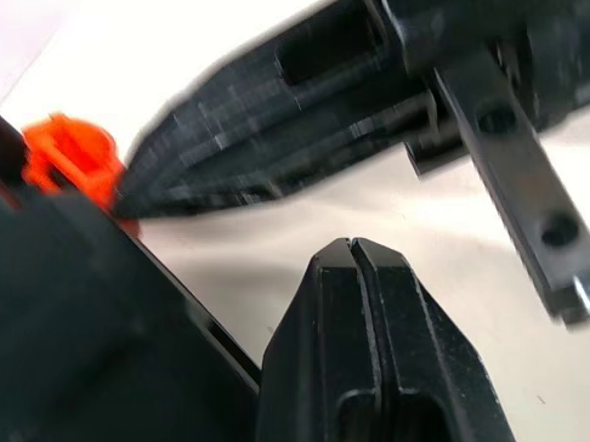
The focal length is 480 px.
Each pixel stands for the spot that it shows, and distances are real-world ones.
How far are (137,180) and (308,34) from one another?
45mm

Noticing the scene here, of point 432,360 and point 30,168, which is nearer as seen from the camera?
point 432,360

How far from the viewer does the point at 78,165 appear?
11.2 centimetres

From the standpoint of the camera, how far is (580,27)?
0.265 feet

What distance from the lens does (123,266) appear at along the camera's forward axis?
0.328 ft

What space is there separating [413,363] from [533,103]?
0.055m

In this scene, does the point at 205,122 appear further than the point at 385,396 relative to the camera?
Yes

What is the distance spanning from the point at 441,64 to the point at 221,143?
4.4 centimetres

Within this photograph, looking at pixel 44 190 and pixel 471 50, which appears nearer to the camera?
pixel 471 50

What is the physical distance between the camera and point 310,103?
9.0 cm

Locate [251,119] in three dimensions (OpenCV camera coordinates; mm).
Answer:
(-8, -20, 94)

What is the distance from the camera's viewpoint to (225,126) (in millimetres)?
96

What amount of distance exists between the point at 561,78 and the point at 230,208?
0.069 meters

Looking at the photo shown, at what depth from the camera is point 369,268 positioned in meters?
0.085

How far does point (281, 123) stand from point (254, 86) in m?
0.010

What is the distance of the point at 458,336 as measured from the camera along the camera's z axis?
0.069 m

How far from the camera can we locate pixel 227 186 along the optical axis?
0.315 ft

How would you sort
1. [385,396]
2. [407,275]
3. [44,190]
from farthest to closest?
[44,190]
[407,275]
[385,396]

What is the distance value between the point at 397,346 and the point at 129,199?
0.065 metres

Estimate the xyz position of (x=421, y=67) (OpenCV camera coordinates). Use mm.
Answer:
(21, -25, 79)

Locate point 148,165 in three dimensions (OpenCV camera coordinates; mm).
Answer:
(-30, -11, 101)

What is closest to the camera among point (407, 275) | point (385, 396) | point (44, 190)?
point (385, 396)

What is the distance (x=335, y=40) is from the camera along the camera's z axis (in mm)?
91
